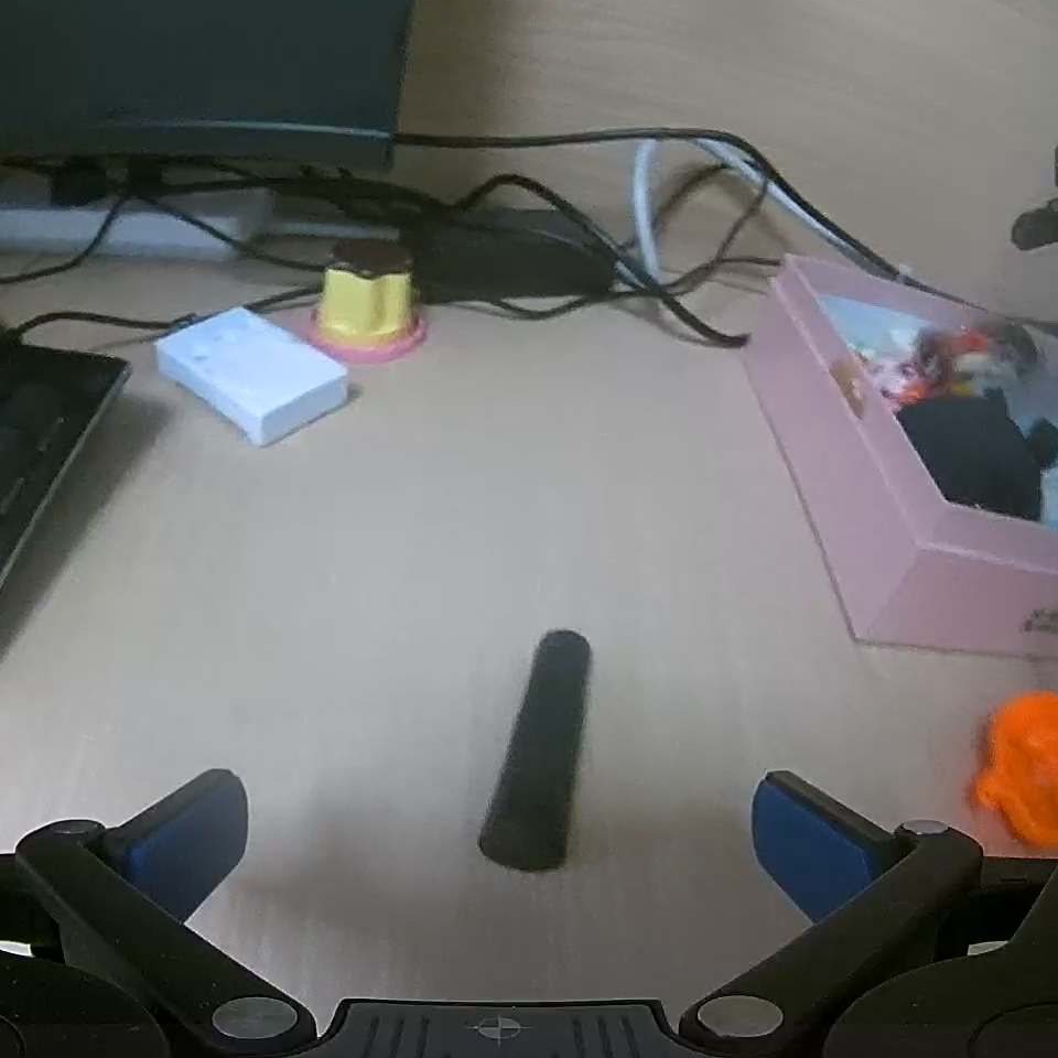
Moving the black cylinder at pixel x=541, y=753 so it sits at the yellow cup-shaped toy at pixel x=370, y=301: farther from the camera, or closer to the camera? -> farther
Going by the photo, to move the open pink box at pixel x=980, y=580 to where the yellow cup-shaped toy at pixel x=370, y=301 is, would you go right or left? -> left
When the open pink box at pixel x=980, y=580 is moved to the white box at pixel x=255, y=373, does it go right or left in the photo? -> left
Across the image, toward the worktop at pixel x=319, y=536, which way does the orange figurine at pixel x=1040, y=769 need to go? Left or right? -> left
If the black cylinder at pixel x=541, y=753 were picked up and set down at the open pink box at pixel x=980, y=580, which way would it have moved across the image: left or right? -> right
